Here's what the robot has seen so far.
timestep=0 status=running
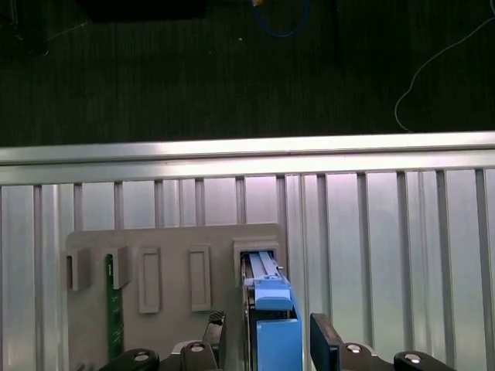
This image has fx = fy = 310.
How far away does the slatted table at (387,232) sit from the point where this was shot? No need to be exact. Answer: 12 inches.
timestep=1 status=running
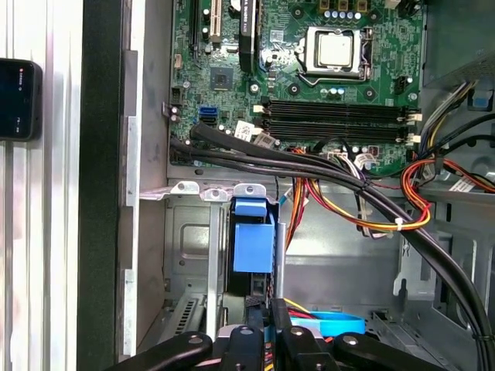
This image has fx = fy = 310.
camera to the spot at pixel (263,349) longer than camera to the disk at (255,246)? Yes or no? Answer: No.
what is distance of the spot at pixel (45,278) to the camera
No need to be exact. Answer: 13 inches.
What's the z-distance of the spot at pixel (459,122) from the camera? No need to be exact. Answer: 12 inches.
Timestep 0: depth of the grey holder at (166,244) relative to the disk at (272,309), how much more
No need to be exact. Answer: 6 inches.
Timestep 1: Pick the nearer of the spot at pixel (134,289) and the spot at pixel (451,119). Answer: The spot at pixel (134,289).
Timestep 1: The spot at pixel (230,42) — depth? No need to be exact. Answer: 12 inches.
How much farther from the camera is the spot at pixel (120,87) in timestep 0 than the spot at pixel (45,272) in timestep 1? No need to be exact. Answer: 31 inches.
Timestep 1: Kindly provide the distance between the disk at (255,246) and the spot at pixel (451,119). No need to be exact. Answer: 11 inches.
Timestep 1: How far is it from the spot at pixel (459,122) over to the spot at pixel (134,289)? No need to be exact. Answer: 13 inches.
